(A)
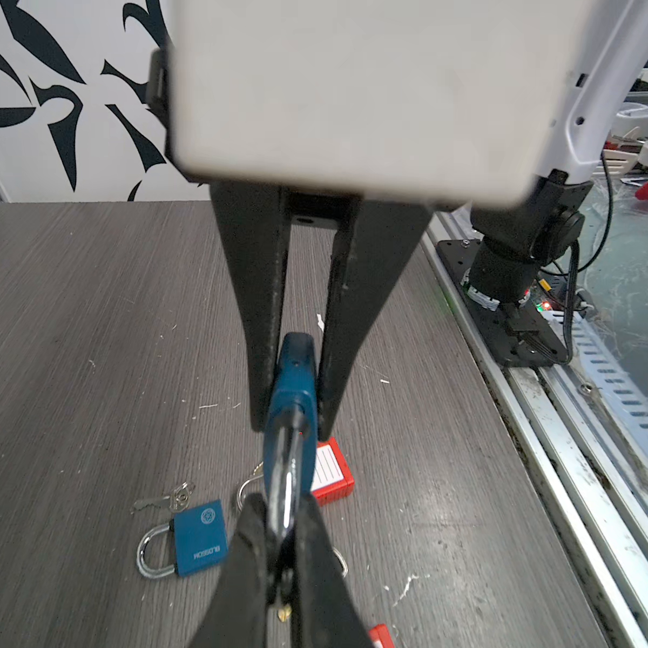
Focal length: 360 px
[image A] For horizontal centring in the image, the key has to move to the right.
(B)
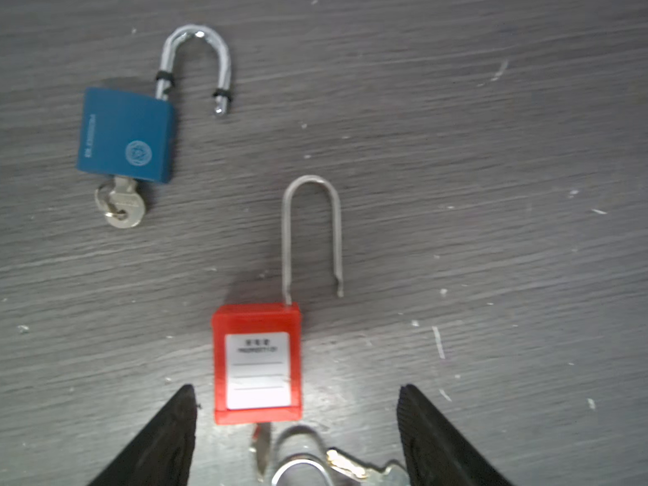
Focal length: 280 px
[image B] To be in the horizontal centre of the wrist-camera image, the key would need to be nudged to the right.
